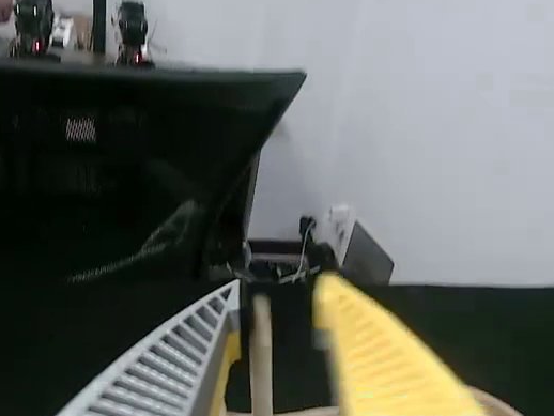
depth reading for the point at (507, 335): 21 inches
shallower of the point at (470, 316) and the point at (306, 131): the point at (470, 316)
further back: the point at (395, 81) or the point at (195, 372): the point at (395, 81)
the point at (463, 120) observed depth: 40 inches
